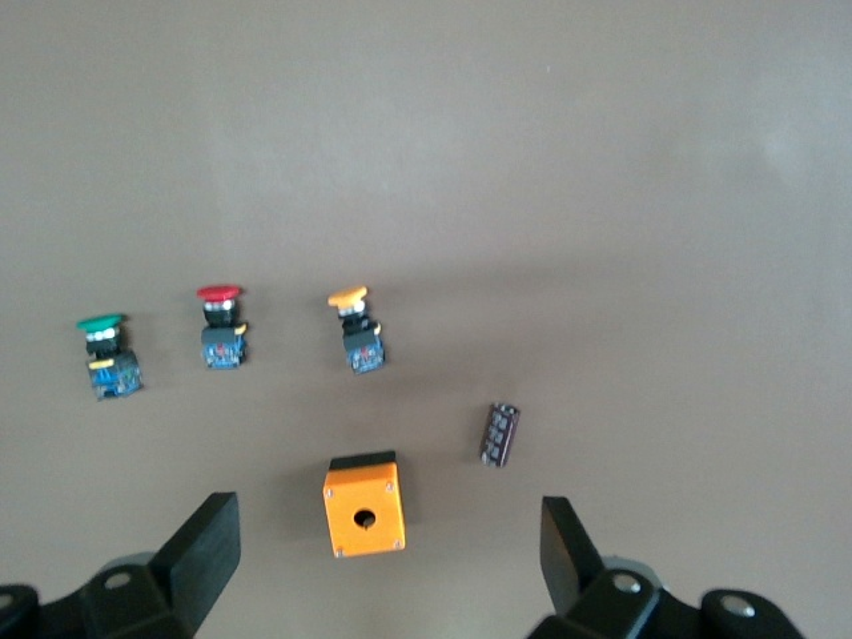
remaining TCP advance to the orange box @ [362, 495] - 0.320 m
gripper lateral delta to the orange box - left by 0.051 m
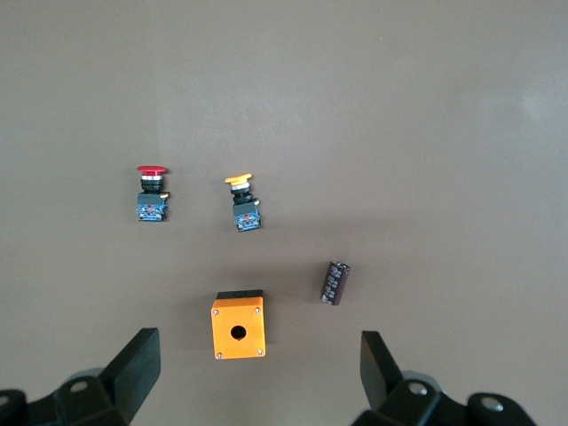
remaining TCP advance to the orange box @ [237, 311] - 0.303 m
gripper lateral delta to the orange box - left by 0.054 m
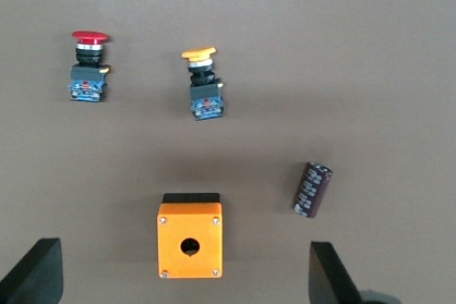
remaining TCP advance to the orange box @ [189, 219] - 0.292 m
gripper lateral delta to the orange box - left by 0.018 m
